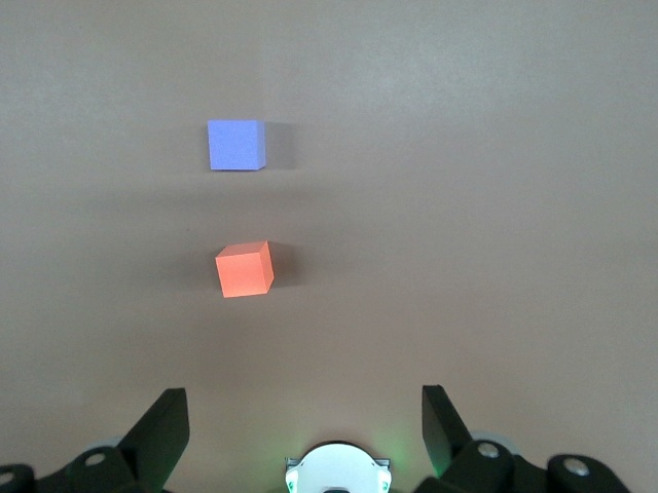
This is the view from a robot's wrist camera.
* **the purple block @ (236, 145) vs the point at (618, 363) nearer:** the purple block @ (236, 145)
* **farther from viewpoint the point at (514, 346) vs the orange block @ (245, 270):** the point at (514, 346)
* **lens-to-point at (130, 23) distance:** 516 millimetres
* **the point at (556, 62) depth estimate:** 517 millimetres
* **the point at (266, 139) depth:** 558 millimetres
